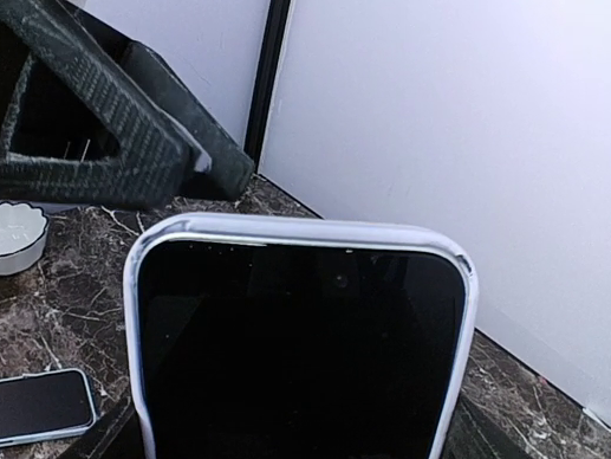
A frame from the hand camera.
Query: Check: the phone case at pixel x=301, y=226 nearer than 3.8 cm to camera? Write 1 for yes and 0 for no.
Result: 0
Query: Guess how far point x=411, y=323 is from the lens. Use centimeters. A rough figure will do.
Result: Roughly 8 cm.
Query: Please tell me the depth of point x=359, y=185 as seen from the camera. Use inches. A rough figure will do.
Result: Roughly 29 in.
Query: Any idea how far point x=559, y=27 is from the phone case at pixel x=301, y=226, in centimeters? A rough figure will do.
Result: Roughly 55 cm.
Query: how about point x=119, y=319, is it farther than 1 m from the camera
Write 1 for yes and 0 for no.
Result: 0
